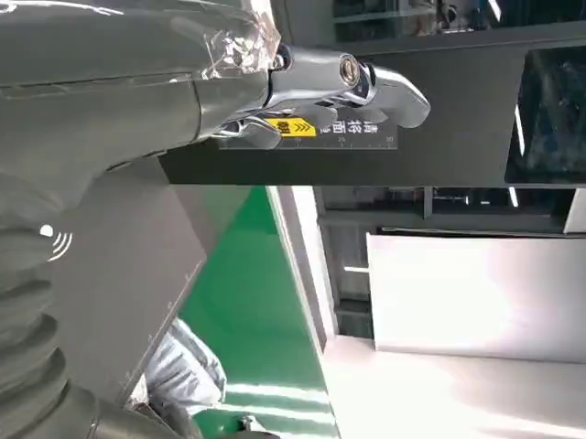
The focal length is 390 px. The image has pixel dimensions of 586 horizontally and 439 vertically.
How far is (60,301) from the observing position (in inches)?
14.99

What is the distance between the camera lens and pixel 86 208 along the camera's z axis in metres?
0.41

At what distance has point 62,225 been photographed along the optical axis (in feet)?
1.25

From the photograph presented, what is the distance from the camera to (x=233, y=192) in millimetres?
702

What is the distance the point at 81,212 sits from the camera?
15.80 inches
